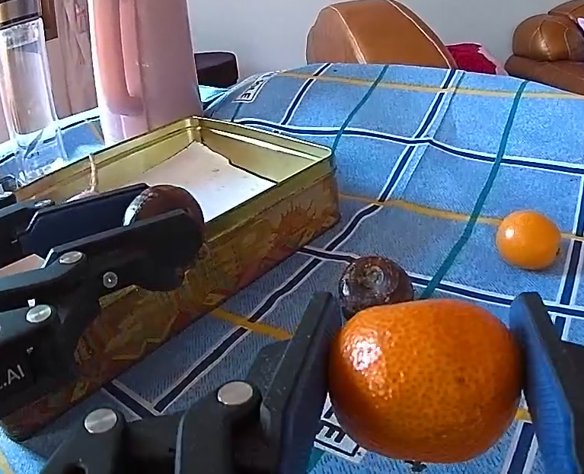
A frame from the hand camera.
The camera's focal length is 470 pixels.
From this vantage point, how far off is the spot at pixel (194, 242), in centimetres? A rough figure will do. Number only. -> 16
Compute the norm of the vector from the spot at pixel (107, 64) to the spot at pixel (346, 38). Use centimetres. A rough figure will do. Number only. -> 109
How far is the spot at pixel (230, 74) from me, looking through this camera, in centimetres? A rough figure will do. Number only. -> 203
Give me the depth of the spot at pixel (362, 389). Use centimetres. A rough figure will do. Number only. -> 9
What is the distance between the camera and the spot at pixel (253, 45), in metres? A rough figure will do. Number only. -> 2.43
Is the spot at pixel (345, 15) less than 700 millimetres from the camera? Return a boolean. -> false
